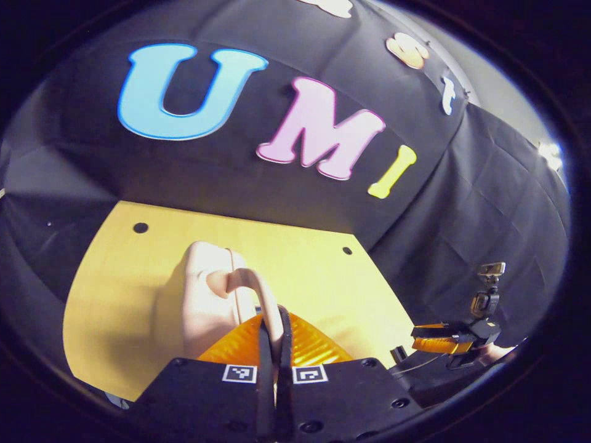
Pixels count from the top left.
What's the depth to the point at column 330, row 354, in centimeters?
I'd say 7.8 centimeters.
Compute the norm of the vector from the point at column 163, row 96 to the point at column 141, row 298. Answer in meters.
Somewhere around 0.579 meters.
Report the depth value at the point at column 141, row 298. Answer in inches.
14.0 inches or so.
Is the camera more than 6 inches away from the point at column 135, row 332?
yes
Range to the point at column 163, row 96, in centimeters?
Its depth is about 28.9 centimeters.
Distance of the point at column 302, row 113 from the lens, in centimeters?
It's 45.6 centimeters away.
